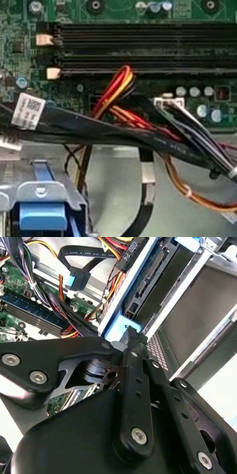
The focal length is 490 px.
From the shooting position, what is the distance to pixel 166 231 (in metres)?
0.348

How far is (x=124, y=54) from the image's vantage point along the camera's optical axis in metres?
0.315

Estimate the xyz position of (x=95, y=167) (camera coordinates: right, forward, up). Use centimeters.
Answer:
(-1.6, 33.5, -3.3)

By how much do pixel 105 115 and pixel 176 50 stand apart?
8.1cm

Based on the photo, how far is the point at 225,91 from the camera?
32.9 cm

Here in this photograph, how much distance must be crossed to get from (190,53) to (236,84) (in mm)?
39

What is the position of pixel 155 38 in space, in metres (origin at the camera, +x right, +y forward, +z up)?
(0.023, 0.317, 0.051)

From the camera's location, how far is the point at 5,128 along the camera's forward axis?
24.8 cm

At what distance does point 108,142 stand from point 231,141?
0.388 feet

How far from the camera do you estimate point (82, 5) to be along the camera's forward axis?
314mm

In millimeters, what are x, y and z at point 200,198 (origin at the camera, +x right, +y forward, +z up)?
(51, 333, -51)

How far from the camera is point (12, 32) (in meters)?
0.305

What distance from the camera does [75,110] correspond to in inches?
12.34

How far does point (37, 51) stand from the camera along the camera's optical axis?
12.13 inches

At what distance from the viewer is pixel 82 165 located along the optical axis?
26.7 cm
